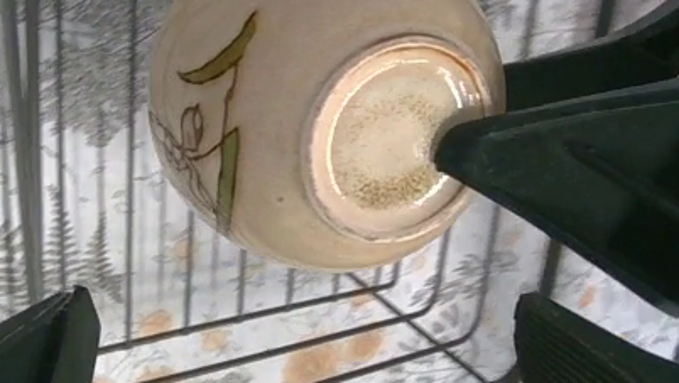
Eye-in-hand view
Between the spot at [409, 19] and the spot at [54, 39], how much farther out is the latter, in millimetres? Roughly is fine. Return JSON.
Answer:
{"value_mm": 104}
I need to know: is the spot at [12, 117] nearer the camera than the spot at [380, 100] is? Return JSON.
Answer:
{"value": false}
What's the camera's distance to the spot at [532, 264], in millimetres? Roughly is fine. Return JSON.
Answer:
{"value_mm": 562}
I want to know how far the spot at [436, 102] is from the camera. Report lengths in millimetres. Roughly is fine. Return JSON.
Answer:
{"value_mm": 203}
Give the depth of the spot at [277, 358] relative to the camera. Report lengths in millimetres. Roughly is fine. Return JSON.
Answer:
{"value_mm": 428}
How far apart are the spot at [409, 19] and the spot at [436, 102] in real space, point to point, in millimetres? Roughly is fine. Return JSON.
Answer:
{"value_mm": 25}
